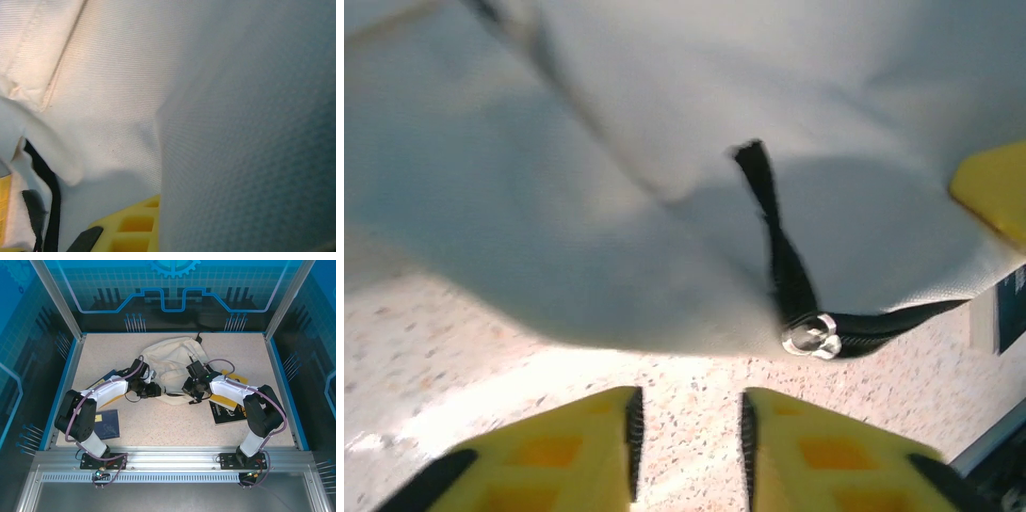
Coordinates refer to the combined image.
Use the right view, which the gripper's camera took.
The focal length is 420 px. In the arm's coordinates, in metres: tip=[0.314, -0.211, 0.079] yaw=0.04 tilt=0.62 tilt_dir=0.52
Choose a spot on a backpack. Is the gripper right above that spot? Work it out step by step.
Backpack: at (664, 160)
Going straight down, the gripper lands at: (592, 318)
Error right in the image ≈ 0.028 m
Error up in the image ≈ 0.055 m
Image right, in the arm's axes = (cos(yaw), sin(yaw)) = (cos(0.04), sin(0.04)) = (0.999, 0.040)
Image up, in the arm's axes = (-sin(yaw), cos(yaw)) = (-0.040, 0.999)
Move = error right × image right + error up × image up = 0.028 × (0.999, 0.040) + 0.055 × (-0.040, 0.999) = (0.026, 0.056) m
Goal = tip + move = (0.314, -0.211) + (0.026, 0.056) = (0.340, -0.155) m
Length of the move = √(0.026² + 0.056²) = 0.062 m
Lined up (within 0.02 m)? 0.062 ≥ 0.02, so no
